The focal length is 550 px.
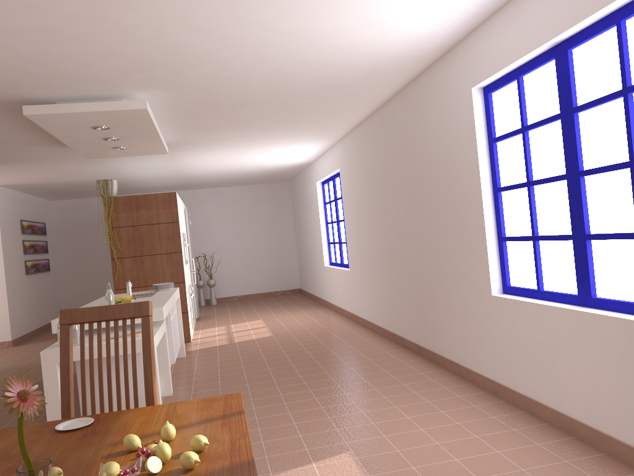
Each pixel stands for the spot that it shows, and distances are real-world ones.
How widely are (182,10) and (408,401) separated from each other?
291cm

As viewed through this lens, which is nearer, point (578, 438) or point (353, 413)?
point (578, 438)

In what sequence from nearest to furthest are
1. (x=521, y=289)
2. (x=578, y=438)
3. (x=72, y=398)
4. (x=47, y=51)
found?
1. (x=72, y=398)
2. (x=578, y=438)
3. (x=47, y=51)
4. (x=521, y=289)

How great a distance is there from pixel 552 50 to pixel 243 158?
18.8 feet

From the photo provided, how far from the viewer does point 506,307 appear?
142 inches

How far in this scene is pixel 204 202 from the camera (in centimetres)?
1196

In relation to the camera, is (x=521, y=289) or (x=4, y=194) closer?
(x=521, y=289)

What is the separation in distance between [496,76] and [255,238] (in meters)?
9.05

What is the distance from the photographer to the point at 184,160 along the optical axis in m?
7.89

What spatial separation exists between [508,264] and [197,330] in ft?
18.5

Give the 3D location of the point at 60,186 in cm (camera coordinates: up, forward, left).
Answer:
(87, 936, 436)

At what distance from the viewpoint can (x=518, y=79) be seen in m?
3.38

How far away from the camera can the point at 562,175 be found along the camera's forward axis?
3.05 metres

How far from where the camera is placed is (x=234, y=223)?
475 inches

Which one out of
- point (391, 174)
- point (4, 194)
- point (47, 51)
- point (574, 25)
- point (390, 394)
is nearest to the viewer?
point (574, 25)

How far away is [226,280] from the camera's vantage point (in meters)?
12.0

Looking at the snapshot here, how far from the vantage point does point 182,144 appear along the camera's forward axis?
6626 millimetres

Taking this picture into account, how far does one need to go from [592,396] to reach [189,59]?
10.4 ft

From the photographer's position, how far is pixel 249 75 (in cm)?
416

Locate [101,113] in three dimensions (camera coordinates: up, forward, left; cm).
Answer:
(98, 429, 168)

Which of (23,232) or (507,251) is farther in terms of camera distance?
(23,232)

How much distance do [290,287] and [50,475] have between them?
11610 mm

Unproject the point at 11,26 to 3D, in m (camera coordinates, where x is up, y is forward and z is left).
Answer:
(1.12, 2.91, 1.62)
